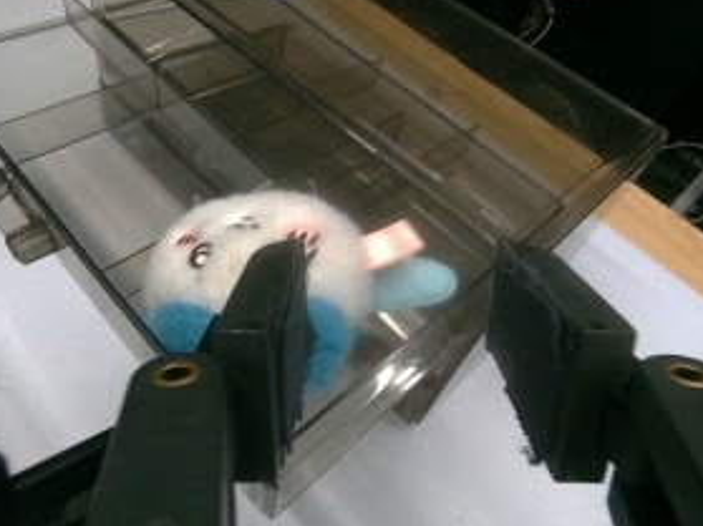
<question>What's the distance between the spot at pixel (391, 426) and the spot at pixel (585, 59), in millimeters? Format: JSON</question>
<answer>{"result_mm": 1672}</answer>
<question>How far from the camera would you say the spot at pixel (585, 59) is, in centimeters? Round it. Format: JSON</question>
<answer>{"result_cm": 160}</answer>
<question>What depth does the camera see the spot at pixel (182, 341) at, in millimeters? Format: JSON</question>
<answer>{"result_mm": 127}</answer>
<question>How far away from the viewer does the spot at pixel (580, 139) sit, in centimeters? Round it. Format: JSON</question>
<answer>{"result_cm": 25}</answer>
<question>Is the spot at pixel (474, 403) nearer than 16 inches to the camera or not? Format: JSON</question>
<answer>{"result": true}</answer>
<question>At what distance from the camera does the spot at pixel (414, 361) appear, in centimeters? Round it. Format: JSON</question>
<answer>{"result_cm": 15}</answer>
